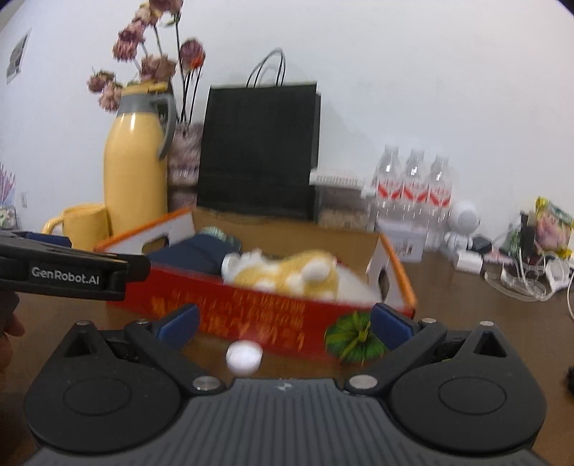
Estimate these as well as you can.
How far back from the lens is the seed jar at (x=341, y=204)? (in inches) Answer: ~20.1 in
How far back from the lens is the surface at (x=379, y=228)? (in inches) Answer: ~19.7 in
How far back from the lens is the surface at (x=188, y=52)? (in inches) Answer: ~16.3 in
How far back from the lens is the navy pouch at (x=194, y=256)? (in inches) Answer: ~11.8 in
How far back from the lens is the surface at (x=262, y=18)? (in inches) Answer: ~20.6 in
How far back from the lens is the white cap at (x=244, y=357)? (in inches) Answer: ~8.3 in
